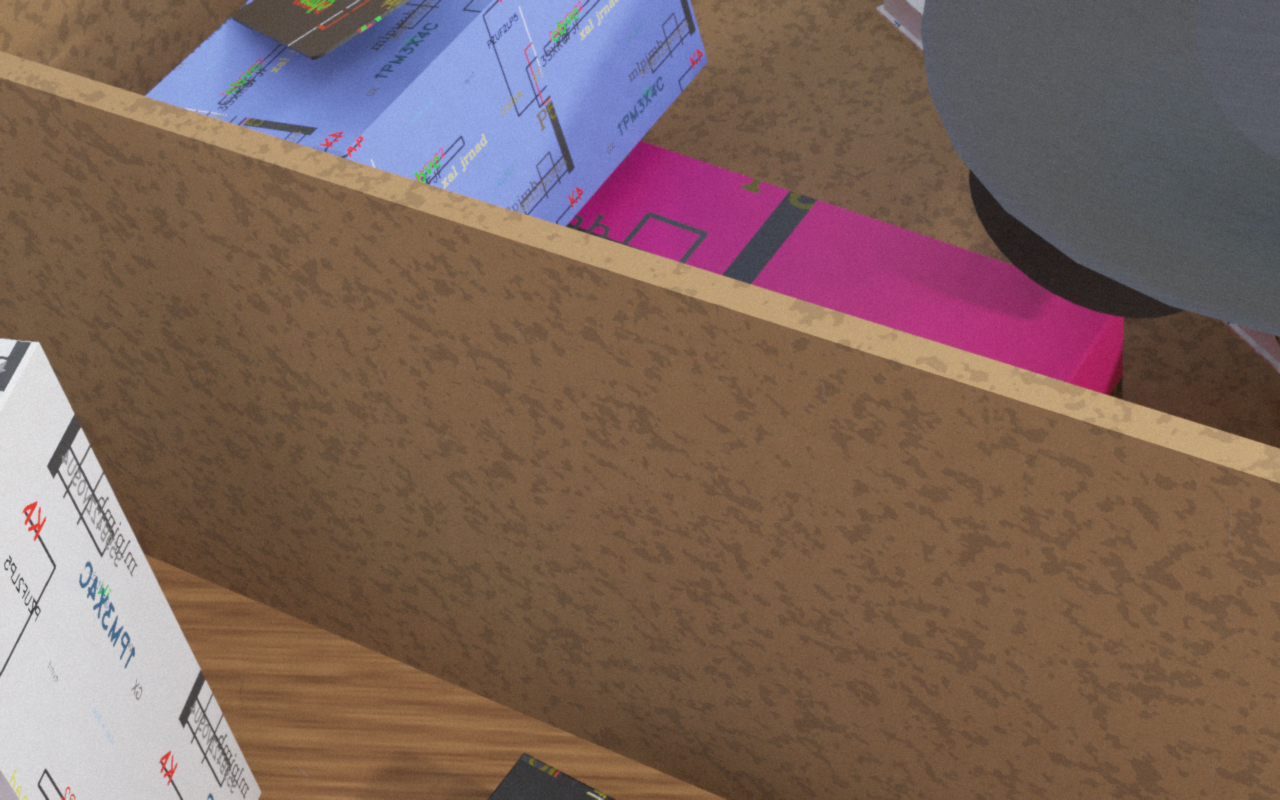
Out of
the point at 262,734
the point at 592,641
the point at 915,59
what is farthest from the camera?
the point at 915,59

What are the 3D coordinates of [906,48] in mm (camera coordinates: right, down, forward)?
(78, -103, 679)

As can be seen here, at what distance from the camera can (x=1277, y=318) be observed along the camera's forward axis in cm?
39.4

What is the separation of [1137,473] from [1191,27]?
0.16 meters

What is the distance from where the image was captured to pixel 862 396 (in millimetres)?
385

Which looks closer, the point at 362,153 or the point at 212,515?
the point at 362,153

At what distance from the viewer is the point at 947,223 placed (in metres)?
0.63

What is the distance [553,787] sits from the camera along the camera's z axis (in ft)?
1.64

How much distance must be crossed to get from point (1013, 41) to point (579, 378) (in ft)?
0.41

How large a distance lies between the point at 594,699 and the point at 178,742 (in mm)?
92

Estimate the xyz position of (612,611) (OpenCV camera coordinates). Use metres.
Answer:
(-0.006, 0.044, 0.485)

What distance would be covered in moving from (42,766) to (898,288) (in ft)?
0.77

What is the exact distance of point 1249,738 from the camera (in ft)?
1.30

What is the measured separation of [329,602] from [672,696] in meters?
0.10

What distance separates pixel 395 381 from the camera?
463 millimetres

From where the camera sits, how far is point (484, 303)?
1.393 feet

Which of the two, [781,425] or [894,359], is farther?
[781,425]

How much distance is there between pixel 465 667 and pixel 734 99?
21.1 centimetres

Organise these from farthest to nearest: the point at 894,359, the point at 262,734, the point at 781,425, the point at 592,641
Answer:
the point at 262,734, the point at 592,641, the point at 781,425, the point at 894,359

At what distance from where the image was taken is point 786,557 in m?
0.43

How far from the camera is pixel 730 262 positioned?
577mm

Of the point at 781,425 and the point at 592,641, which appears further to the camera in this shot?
the point at 592,641

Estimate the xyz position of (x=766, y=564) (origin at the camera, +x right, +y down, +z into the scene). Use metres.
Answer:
(0.024, 0.031, 0.439)
